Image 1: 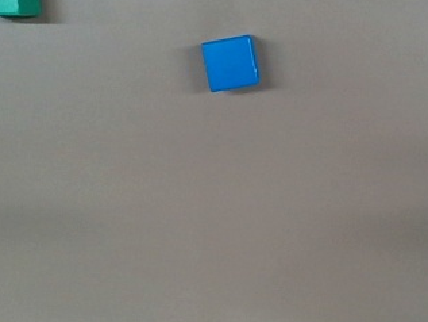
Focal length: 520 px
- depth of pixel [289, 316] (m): 0.64
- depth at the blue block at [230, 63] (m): 0.52
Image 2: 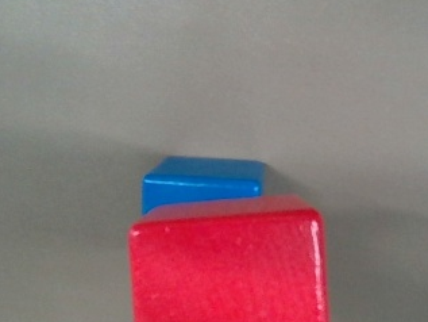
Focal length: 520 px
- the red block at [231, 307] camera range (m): 0.13
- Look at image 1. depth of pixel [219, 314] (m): 0.65
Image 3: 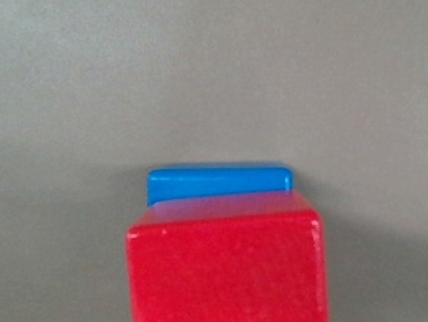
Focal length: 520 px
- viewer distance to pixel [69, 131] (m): 0.23
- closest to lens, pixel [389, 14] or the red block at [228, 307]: red block at [228, 307]
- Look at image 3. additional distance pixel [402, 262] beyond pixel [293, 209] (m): 0.08
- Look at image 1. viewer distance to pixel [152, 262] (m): 0.64
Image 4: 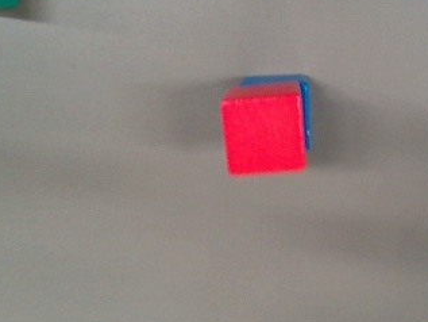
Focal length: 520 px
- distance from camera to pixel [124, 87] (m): 0.42
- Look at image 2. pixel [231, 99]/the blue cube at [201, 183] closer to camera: blue cube at [201, 183]
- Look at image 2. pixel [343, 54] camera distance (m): 0.25
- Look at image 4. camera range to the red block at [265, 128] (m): 0.32
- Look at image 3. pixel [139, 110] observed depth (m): 0.23
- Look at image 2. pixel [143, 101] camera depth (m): 0.26
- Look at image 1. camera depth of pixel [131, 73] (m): 0.59
